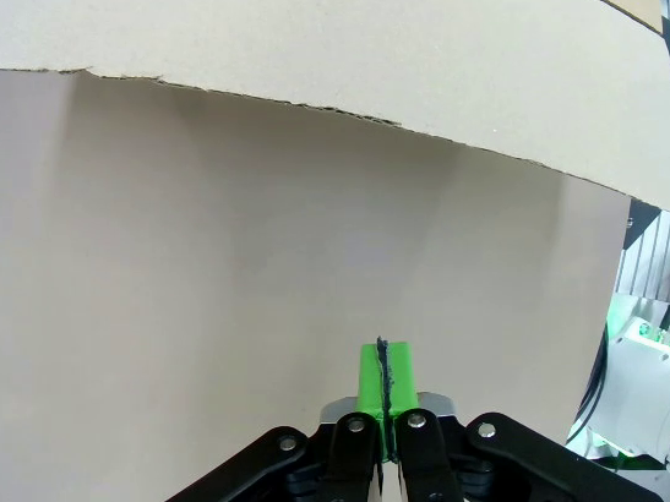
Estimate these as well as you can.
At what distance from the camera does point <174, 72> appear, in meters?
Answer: 0.129 meters
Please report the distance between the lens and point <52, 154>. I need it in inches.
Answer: 10.0 inches
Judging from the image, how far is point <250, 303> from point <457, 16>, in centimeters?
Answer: 20.9 centimeters
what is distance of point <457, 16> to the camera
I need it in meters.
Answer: 0.157 meters
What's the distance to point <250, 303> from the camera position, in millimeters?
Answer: 285 millimeters
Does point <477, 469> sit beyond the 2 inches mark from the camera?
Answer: yes
